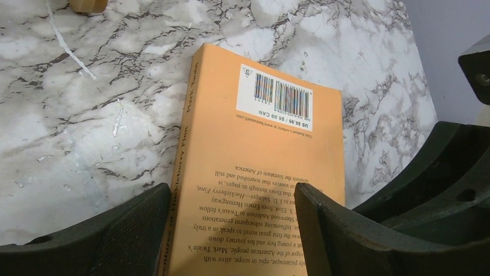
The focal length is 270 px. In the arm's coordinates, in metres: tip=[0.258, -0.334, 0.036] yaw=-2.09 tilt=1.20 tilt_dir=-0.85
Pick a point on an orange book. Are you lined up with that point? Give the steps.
Orange book: at (261, 133)
Spot straight below the gripper: (230, 188)
Gap right in the image ≈ 0.022 m
Gap up in the image ≈ 0.034 m
Image right, in the arm's axes = (cos(yaw), sin(yaw)) = (cos(-2.09), sin(-2.09)) = (-0.496, -0.868)
Image up, in the arm's axes = (-sin(yaw), cos(yaw)) = (0.868, -0.496)
Move = gap right × image right + gap up × image up = 0.022 × (-0.496, -0.868) + 0.034 × (0.868, -0.496) = (0.019, -0.036) m
Target = tip + move = (0.258, -0.334) + (0.019, -0.036) = (0.277, -0.370) m
Length of the move = √(0.019² + (-0.036)²) = 0.041 m
Lined up (within 0.02 m)? 0.041 ≥ 0.02, so no
